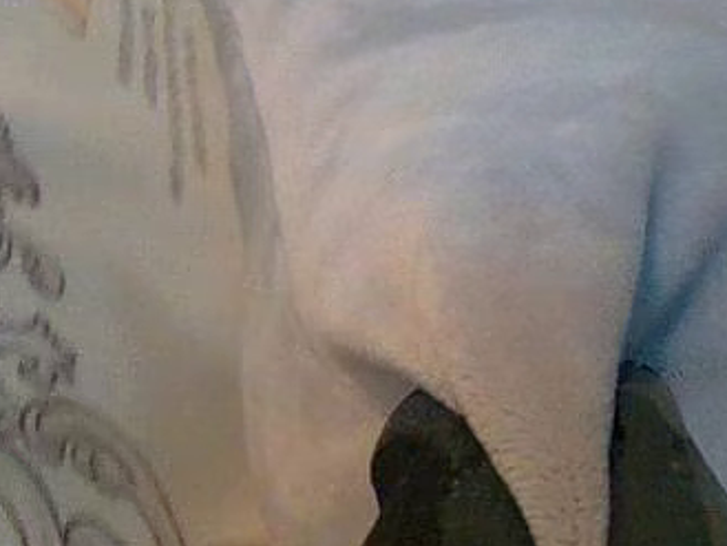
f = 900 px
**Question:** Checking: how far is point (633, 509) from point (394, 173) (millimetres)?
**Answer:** In the real scene, point (633, 509) and point (394, 173) are separated by 56 mm, point to point.

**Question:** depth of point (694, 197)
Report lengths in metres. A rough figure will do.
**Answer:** The distance between the lens and point (694, 197) is 0.11 m.

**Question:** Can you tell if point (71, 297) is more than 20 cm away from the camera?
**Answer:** Yep

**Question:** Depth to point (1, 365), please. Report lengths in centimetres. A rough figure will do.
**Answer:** Looking through the camera, point (1, 365) is about 22 cm away.

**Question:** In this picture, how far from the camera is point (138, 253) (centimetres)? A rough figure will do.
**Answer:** The z-distance from the camera to point (138, 253) is 31 cm.

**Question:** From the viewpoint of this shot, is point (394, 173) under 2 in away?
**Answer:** Nope

